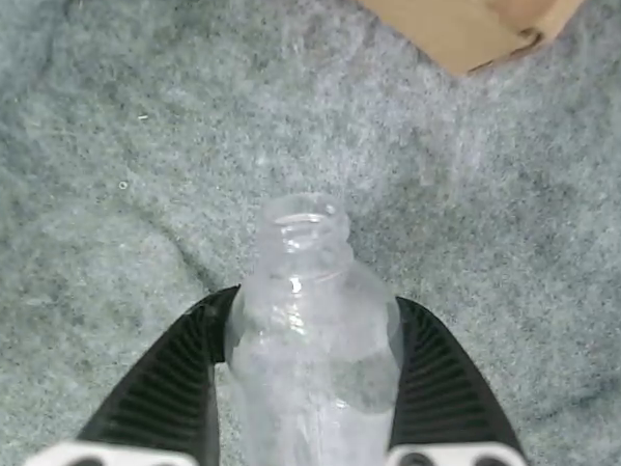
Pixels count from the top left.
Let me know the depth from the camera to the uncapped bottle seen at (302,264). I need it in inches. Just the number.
4.6

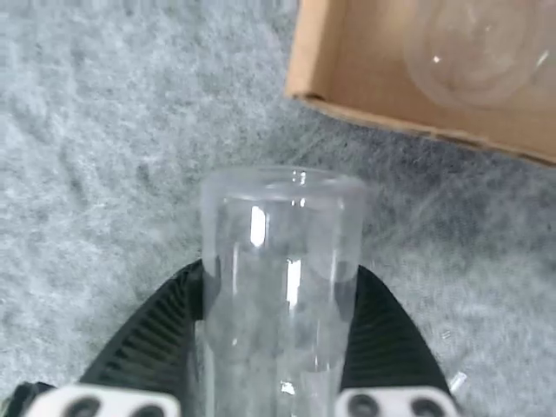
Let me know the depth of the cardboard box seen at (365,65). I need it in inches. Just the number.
4.8

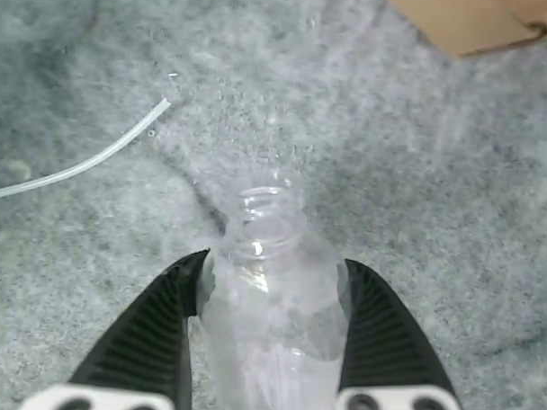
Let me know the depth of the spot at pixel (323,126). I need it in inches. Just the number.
6.3

